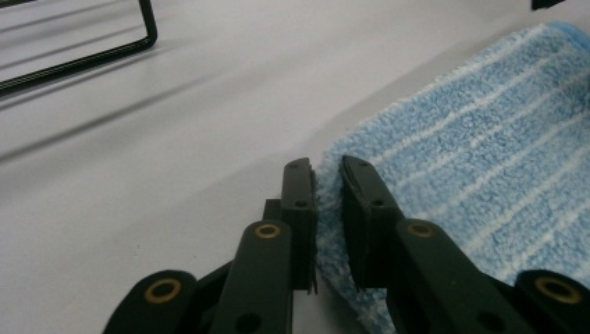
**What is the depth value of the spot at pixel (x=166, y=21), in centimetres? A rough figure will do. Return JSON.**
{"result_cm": 14}

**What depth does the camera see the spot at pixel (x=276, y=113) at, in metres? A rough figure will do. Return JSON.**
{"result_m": 0.13}

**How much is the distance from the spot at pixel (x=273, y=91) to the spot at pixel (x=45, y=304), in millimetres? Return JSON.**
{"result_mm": 106}

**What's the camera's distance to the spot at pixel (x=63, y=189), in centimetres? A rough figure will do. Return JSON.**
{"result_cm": 10}

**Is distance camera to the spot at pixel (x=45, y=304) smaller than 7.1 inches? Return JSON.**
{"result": true}

